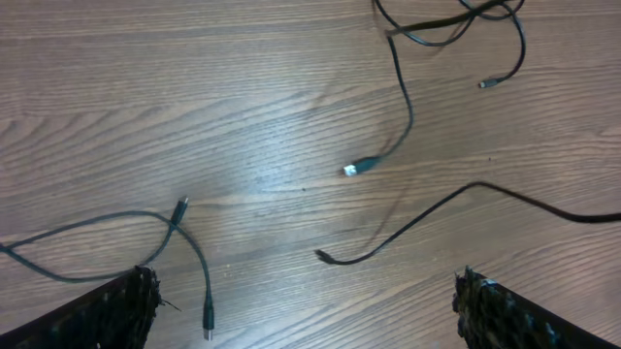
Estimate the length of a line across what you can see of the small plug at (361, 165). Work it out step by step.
Real span: about 5.6 cm
Opposite edges: (344, 173), (380, 157)
Span in pixels = sqrt((380 - 344)^2 + (173 - 157)^2) = 39 px
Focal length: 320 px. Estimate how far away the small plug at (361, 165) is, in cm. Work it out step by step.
Distance from the camera = focal length * real span / span in pixels = 320 * 5.6 / 39 = 45.9 cm
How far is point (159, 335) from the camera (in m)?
0.360
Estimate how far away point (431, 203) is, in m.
0.455
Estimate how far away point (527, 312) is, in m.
0.069
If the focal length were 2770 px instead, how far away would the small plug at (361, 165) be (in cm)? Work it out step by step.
Distance from the camera = focal length * real span / span in pixels = 2770 * 5.6 / 39 = 397.7 cm
